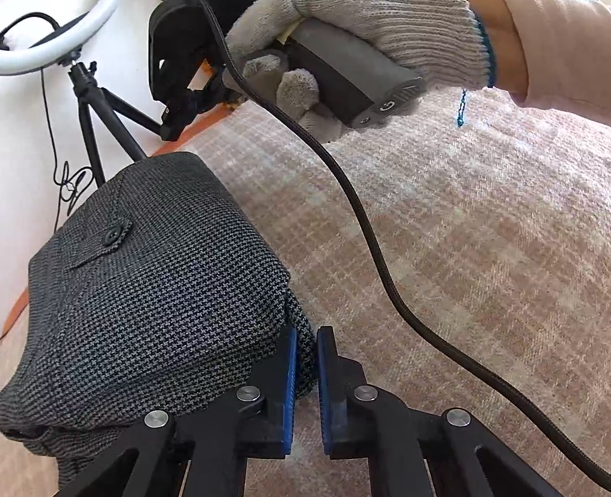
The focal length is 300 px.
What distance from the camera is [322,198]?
0.640 ft

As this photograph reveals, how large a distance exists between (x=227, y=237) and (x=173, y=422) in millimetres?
95

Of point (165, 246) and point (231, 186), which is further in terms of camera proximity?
point (231, 186)

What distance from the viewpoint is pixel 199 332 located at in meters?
0.111

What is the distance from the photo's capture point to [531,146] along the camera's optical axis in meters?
0.163

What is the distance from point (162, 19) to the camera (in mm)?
119

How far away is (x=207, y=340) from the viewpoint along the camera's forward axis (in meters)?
0.110

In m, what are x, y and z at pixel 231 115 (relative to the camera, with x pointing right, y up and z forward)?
(-0.098, 0.175, 0.357)

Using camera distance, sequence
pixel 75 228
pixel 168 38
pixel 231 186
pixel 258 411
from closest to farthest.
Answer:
pixel 258 411 → pixel 168 38 → pixel 75 228 → pixel 231 186

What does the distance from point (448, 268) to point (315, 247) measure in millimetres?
75

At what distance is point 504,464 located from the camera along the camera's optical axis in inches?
1.64

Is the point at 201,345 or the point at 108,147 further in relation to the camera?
the point at 108,147

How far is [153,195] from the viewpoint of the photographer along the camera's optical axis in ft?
0.568

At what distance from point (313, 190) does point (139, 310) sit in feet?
0.448

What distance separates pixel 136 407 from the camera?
0.324 feet

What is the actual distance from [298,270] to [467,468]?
0.432 ft

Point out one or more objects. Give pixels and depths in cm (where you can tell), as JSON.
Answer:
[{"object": "grey houndstooth pants", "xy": [152, 295], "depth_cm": 11.8}, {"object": "black cable", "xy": [370, 237]}, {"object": "checked blanket", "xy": [507, 275], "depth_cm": 11.9}]

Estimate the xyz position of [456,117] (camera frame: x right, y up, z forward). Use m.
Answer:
(0.126, 0.110, 0.209)
